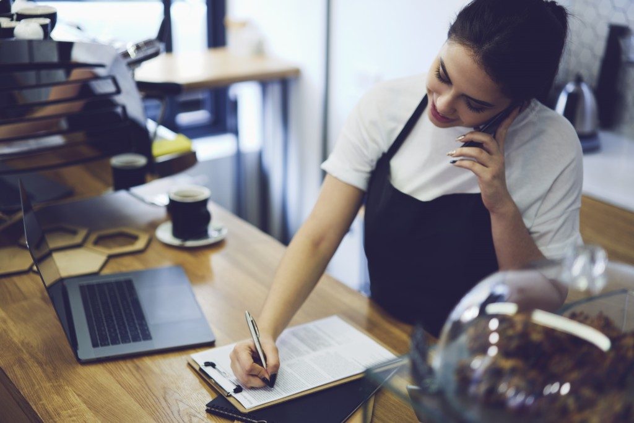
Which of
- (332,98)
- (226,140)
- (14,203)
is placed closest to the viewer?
(14,203)

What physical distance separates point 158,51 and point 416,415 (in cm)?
109

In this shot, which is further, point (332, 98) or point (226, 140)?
point (226, 140)

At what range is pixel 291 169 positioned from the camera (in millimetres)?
3191

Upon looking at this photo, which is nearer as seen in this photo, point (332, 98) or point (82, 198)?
point (82, 198)

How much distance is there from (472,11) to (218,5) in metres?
2.45

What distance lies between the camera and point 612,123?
220cm

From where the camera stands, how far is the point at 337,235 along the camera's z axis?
4.28 feet

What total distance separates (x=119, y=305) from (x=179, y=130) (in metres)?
2.21

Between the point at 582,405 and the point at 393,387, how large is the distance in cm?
18

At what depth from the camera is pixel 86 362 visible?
109 centimetres

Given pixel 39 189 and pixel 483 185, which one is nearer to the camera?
pixel 483 185

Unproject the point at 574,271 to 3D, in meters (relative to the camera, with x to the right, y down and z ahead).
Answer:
(0.27, 0.06, 0.67)

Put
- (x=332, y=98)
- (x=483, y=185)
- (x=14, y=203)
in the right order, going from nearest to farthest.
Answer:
(x=483, y=185), (x=14, y=203), (x=332, y=98)

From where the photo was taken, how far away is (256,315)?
48.8 inches

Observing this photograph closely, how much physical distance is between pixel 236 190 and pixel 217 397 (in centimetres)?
233

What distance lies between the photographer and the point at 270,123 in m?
3.18

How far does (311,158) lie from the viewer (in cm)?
304

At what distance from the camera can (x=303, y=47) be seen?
2943 mm

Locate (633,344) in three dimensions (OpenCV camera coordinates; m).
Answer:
(0.33, 0.14, 0.68)

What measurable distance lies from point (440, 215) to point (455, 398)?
715 mm

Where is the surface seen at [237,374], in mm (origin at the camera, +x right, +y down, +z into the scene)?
(-127, 260, 1030)

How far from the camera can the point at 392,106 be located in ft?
4.34
